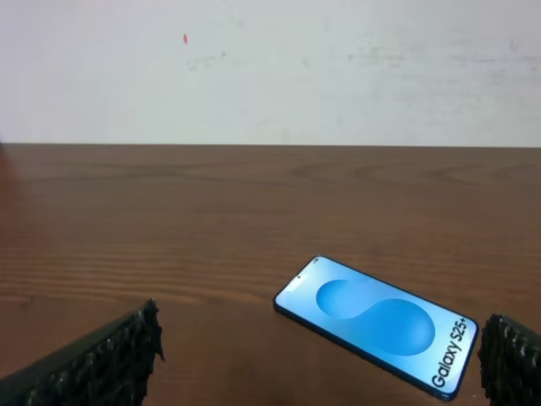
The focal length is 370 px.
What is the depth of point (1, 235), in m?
0.396
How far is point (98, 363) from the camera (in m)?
0.073
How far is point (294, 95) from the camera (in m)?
0.573
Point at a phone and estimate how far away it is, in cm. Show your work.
Location: (405, 333)
Endpoints: (293, 278), (466, 364)
Apparent size = √((466 - 293)² + (364 - 278)²) = 193 px
Physical size ≈ 15.5 cm
Distance from the camera = focal length × physical size / apparent size = 370 × 15.5 / 193 = 29.7 cm
